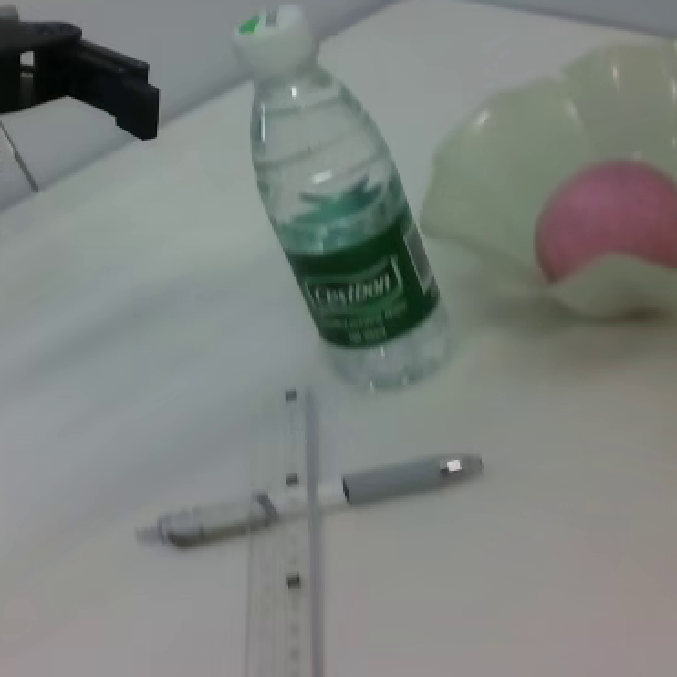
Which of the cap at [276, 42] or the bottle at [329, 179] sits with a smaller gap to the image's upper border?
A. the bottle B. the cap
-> B
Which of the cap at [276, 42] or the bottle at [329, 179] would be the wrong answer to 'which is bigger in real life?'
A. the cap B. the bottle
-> A
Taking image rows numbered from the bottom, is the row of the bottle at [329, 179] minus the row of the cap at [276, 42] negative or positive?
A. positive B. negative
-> B
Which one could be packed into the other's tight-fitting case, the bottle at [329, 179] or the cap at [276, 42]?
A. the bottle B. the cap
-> B
